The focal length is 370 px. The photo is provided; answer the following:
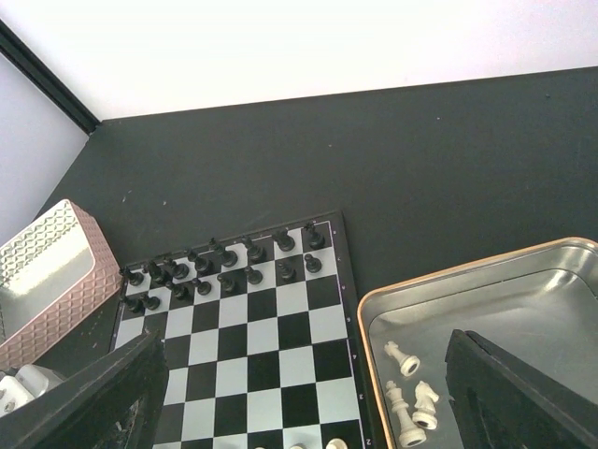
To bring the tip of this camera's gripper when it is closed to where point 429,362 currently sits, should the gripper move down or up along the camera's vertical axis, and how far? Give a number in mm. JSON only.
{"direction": "down", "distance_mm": 79}

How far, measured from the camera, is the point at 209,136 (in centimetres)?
57.9

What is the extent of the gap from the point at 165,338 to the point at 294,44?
1.346 feet

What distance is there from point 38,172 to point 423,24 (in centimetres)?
70.9

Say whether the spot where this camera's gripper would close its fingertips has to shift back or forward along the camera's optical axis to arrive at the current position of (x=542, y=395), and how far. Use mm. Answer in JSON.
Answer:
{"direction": "back", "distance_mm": 36}

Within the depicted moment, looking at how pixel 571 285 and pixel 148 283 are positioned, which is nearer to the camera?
pixel 571 285

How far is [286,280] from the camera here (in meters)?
0.369

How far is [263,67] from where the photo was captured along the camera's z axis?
550 millimetres

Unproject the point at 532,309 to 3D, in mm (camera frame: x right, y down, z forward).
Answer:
(192, 68, 294)

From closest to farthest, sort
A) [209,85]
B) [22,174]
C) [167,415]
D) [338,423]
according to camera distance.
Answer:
[338,423] → [167,415] → [209,85] → [22,174]

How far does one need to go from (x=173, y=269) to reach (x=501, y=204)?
35.3 centimetres

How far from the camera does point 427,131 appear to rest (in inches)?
17.16

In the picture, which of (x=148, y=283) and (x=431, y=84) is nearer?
(x=148, y=283)

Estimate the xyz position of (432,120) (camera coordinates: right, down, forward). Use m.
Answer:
(0.167, -0.128, 0.443)

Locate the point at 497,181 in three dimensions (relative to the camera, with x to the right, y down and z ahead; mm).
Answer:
(206, -44, 369)

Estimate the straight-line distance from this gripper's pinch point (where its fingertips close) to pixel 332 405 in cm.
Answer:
22.7

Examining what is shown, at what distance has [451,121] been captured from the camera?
433mm

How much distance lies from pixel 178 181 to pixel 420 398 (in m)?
0.423

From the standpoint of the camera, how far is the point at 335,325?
0.328m

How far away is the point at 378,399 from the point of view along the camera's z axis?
24.7 cm

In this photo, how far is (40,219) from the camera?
1.714ft

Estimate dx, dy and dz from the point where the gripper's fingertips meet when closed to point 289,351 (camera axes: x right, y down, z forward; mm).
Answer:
(-8, 79, 233)

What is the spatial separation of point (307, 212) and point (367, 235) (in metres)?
0.079

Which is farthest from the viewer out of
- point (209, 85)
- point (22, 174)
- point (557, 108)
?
point (22, 174)

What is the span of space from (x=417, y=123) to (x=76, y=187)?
564mm

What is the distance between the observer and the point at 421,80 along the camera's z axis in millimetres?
501
